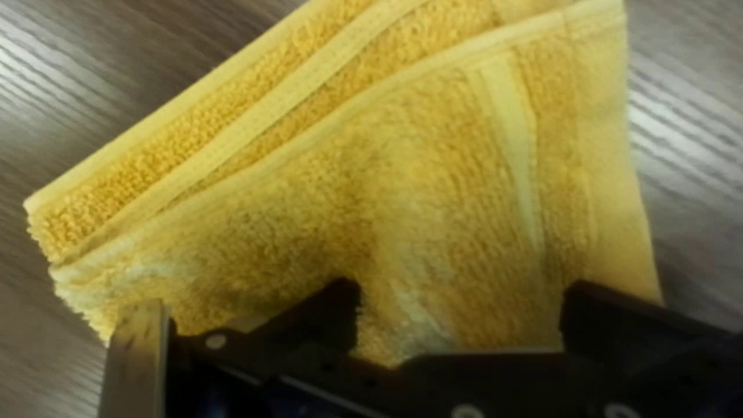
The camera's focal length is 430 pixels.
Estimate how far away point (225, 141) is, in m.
0.13
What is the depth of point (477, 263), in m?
0.14
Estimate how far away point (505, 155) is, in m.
0.13
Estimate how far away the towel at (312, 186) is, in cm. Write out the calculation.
True size ~ 19.1 cm
Edges: (28, 215), (630, 155)
Size in the image = sqrt((630 - 28)**2 + (215 - 155)**2) = 605 px
Depth = focal length * true size / size in the image = 430 * 19.1 / 605 = 13.6 cm
